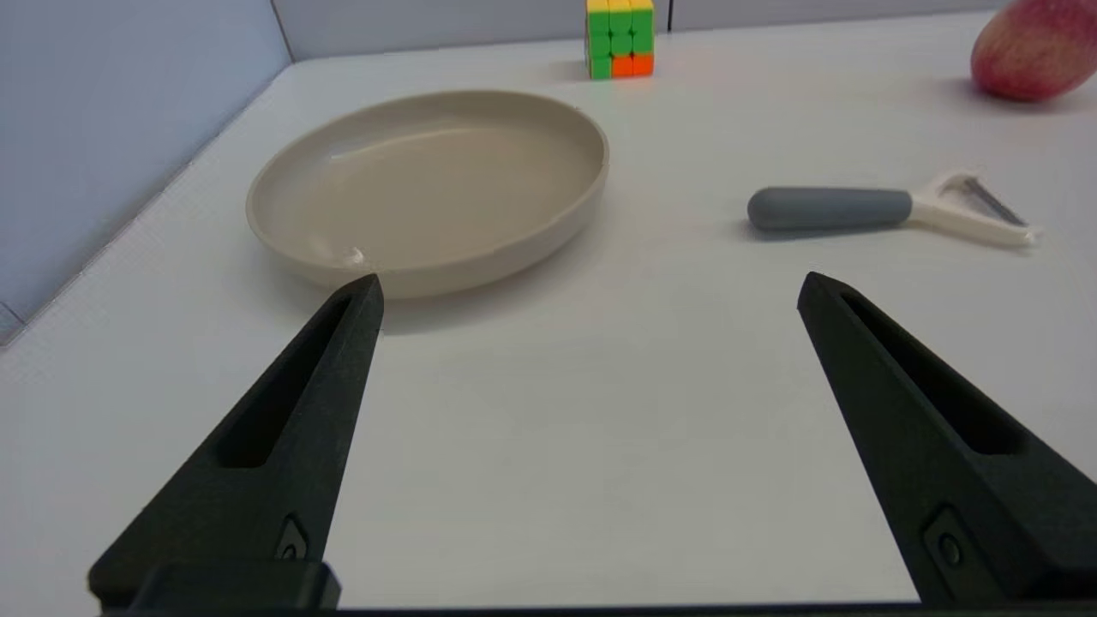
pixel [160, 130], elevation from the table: 2.5 cm
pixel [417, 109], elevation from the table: 2.6 cm
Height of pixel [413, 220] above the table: 0.0 cm
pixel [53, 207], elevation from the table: 2.7 cm
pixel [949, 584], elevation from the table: 10.2 cm
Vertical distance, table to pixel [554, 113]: 2.8 cm
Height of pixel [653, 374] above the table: 0.0 cm
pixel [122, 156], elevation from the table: 2.7 cm
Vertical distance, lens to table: 18.5 cm
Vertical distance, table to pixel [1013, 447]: 11.6 cm
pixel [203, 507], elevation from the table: 12.6 cm
